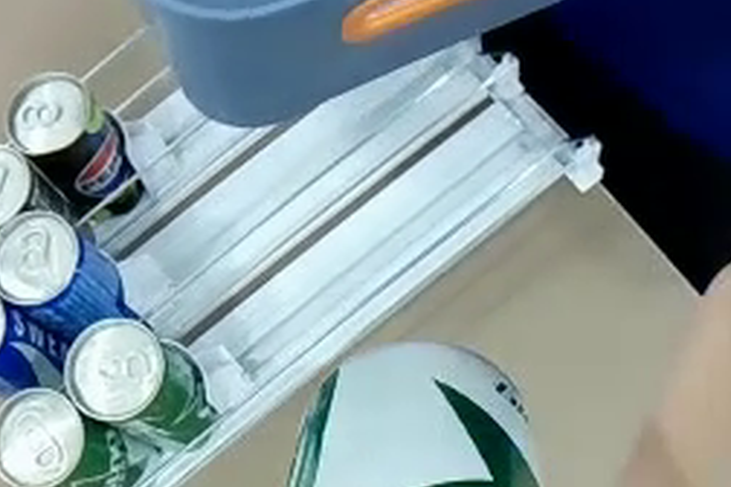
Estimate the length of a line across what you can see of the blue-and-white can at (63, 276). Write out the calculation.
Real span ≈ 4.8 cm
Edge pixels: (31, 315), (91, 244)
Span in the image = √((91 − 31)² + (315 − 244)²) = 93 px
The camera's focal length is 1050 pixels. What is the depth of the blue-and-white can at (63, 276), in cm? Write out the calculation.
Distance from the camera = focal length × real span ÷ span in the image = 1050 × 4.8 ÷ 93 = 54.2 cm
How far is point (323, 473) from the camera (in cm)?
16.3
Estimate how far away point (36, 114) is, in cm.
55.5
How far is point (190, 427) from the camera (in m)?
0.579
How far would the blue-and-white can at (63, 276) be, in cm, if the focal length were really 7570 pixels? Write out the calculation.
Distance from the camera = focal length × real span ÷ span in the image = 7570 × 4.8 ÷ 93 = 390.7 cm
